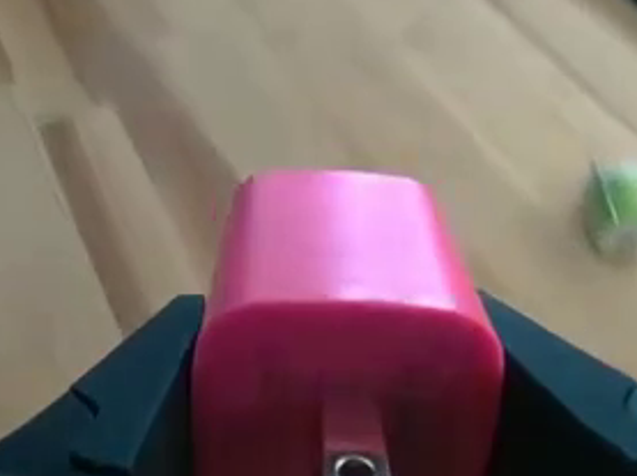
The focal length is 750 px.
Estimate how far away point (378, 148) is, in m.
0.425
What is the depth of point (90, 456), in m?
0.061
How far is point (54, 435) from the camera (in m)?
0.065
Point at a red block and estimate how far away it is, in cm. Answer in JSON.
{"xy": [348, 343], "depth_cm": 8.0}
